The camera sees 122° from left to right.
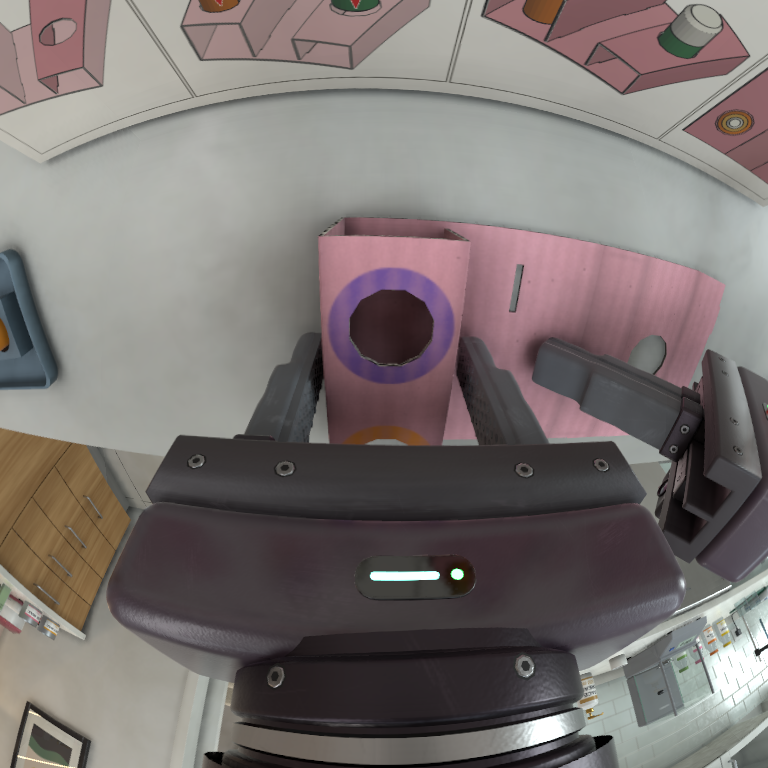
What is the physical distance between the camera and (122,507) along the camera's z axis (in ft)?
5.025

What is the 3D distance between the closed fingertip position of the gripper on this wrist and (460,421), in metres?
0.064

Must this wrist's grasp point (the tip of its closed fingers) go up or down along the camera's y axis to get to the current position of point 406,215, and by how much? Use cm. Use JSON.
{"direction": "up", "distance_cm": 5.8}

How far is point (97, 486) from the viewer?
1.343 m

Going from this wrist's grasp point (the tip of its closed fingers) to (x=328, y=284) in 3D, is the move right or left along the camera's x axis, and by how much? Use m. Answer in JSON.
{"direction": "left", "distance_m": 0.021}

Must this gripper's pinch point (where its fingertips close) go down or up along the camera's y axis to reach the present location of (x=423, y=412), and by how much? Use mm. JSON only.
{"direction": "down", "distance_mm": 25}

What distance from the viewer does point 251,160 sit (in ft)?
0.413

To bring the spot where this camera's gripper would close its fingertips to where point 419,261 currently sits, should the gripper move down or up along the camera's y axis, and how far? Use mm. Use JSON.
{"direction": "up", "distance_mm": 22}

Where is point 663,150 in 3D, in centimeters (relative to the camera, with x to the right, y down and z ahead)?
(13.3, -11.2, 10.9)

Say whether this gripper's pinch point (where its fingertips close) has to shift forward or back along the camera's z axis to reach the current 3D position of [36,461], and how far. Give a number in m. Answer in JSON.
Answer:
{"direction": "forward", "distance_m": 0.788}

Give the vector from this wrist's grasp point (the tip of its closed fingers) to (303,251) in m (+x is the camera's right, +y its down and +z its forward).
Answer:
(-0.039, -0.045, -0.014)

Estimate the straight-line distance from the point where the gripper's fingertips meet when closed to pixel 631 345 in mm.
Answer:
138

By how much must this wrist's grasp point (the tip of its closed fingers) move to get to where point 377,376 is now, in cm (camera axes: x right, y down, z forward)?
(-0.6, 1.1, -3.9)

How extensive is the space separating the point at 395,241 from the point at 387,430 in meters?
0.071

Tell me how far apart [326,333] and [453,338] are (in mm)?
42

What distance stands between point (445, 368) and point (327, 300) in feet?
0.151

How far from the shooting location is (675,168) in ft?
0.385

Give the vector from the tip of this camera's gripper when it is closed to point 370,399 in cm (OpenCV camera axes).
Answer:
(-0.8, 2.0, -3.4)

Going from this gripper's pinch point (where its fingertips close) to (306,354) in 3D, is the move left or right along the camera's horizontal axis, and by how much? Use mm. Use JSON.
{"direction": "left", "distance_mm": 34}

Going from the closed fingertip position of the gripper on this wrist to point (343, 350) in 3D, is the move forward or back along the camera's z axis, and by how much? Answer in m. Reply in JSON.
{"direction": "back", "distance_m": 0.045}
